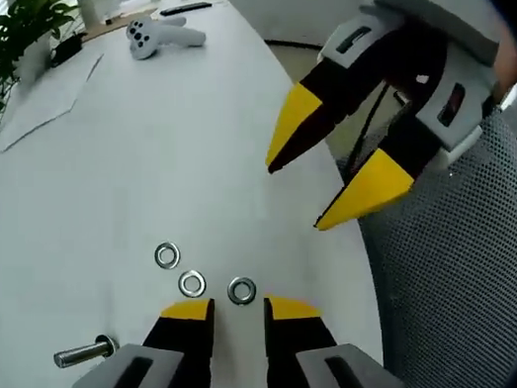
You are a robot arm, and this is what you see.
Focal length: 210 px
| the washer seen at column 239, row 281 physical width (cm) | 2.0 |
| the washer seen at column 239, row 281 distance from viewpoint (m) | 0.139 |
